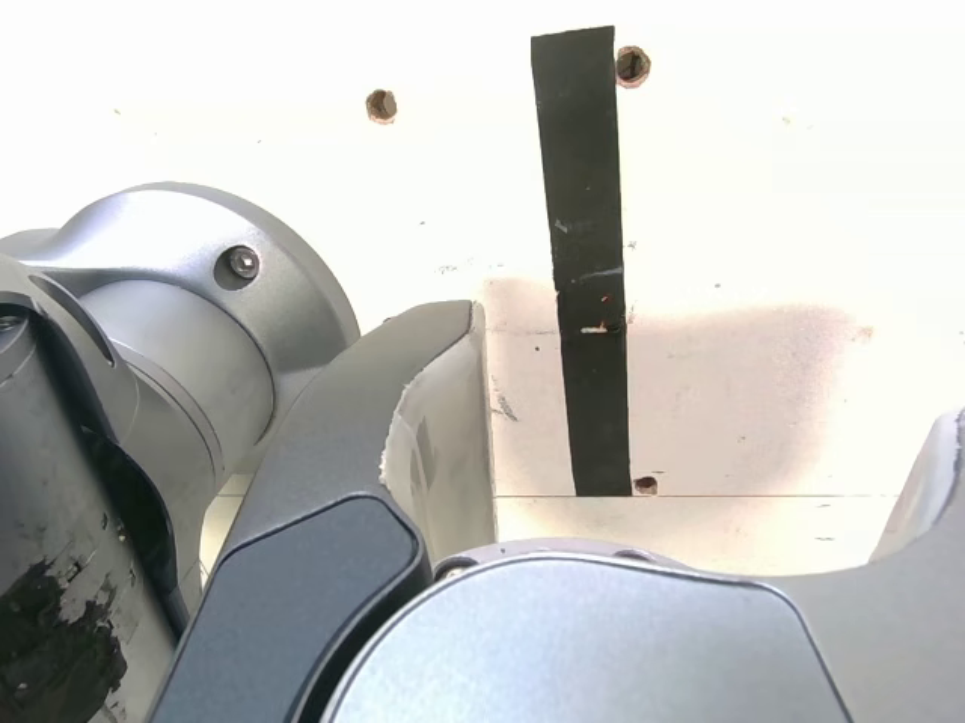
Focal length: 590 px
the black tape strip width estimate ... 2 centimeters
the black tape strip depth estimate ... 14 centimeters
